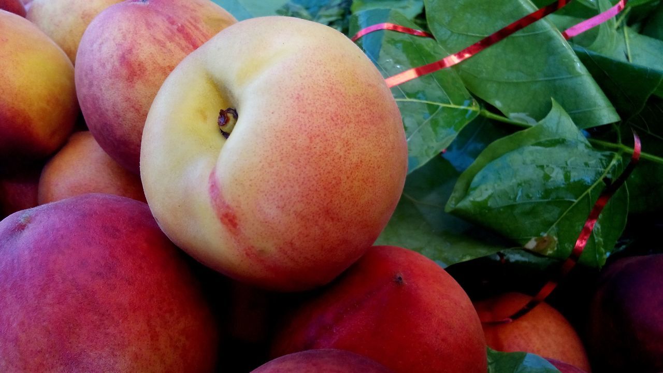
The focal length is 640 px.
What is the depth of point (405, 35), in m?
0.269
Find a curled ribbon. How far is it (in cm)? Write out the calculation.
Position in the image: (580, 238)
Edge pixels: (506, 323), (640, 144)
Span in the image = √((640 - 506)² + (323 - 144)²) = 224 px
Physical span ≈ 8.3 cm
Distance from the camera = focal length × physical span / span in the image = 640 × 8.3 / 224 = 23.7 cm
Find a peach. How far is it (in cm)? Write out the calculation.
Position in the image: (273, 155)
Edge pixels: (257, 285), (291, 19)
Span in the image = √((291 - 257)² + (285 - 19)²) = 268 px
Physical span ≈ 6.8 cm
Distance from the camera = focal length × physical span / span in the image = 640 × 6.8 / 268 = 16.2 cm
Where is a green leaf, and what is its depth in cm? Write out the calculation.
Position in the image: (543, 190)
Edge pixels: (462, 174), (627, 207)
Span in the image = √((627 - 462)² + (207 - 174)²) = 168 px
Physical span ≈ 6.2 cm
Distance from the camera = focal length × physical span / span in the image = 640 × 6.2 / 168 = 23.6 cm
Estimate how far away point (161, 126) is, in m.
0.169
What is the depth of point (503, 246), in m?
0.238
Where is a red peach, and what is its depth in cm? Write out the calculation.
Position in the image: (532, 330)
Edge pixels: (475, 306), (586, 354)
Span in the image = √((586 - 475)² + (354 - 306)²) = 121 px
Physical span ≈ 4.4 cm
Distance from the camera = focal length × physical span / span in the image = 640 × 4.4 / 121 = 23.3 cm
